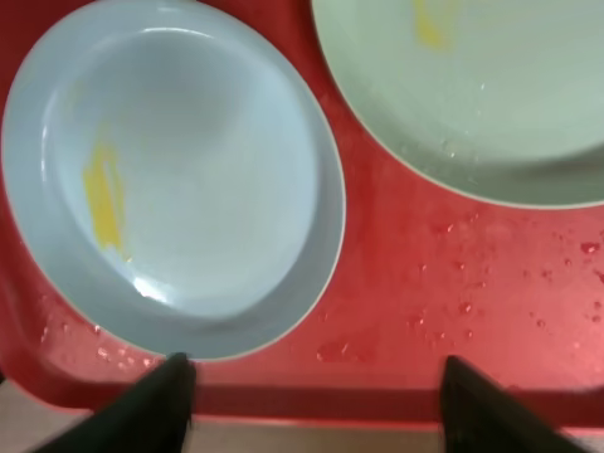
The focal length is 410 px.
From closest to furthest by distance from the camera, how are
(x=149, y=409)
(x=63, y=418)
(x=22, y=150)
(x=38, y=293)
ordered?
(x=149, y=409) → (x=22, y=150) → (x=38, y=293) → (x=63, y=418)

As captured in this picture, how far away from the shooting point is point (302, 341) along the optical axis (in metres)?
0.241

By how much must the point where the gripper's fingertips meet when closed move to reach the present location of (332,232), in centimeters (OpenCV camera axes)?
(1.3, -3.2, 11.0)

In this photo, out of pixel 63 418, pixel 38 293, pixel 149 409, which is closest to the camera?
pixel 149 409

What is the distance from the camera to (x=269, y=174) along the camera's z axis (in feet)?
0.695

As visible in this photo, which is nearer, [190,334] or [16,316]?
[190,334]

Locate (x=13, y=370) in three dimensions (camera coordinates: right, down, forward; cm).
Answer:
(-19.6, 9.8, 28.1)

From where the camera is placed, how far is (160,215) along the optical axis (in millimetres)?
233

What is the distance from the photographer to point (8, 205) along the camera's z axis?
0.258 metres

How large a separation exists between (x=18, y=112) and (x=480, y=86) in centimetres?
23.2

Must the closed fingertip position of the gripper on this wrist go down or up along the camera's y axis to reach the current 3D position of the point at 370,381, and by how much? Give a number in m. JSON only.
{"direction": "down", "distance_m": 0.057}

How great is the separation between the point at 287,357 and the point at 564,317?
153 mm

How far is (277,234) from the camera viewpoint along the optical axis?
22.2 centimetres

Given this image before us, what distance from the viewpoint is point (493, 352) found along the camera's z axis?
8.55 inches

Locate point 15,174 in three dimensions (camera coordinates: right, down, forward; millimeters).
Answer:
(-162, -30, 233)

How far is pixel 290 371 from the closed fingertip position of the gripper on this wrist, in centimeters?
16.5

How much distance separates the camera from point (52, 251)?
0.252 metres

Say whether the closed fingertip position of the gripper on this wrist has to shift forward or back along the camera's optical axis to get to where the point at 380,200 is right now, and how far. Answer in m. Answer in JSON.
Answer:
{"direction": "forward", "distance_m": 0.111}

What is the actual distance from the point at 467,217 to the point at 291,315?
104 mm

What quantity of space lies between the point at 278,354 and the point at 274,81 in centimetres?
15.6

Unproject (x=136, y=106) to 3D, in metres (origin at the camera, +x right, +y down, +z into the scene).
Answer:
(-0.087, -0.063, 0.216)

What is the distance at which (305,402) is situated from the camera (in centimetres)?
24.9

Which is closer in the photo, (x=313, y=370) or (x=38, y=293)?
(x=313, y=370)

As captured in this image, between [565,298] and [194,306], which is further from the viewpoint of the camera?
[194,306]

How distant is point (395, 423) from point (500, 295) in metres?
0.092

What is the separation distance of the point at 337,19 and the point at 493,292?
152 mm

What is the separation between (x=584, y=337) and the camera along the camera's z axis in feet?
0.667
